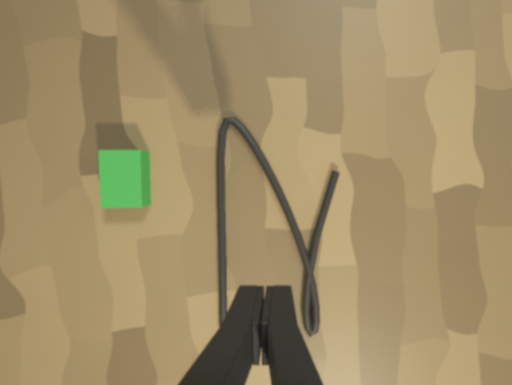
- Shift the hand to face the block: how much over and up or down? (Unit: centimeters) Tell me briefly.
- Shift 9.2 centimeters to the left and 4.1 centimeters up.
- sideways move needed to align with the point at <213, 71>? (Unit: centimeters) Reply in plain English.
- 4.1 centimeters to the left to line up with the point at <213, 71>.
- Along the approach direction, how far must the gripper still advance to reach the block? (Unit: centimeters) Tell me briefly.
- Still 7.9 centimeters.
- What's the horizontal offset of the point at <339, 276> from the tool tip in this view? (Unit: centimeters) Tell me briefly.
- Roughly 4.6 centimeters to the right.
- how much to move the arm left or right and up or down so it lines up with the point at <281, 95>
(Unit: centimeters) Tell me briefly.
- Shift it 0.5 centimeters to the right and 9.3 centimeters up.
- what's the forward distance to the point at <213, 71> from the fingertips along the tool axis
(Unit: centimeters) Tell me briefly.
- 10.9 centimeters from the fingertips.
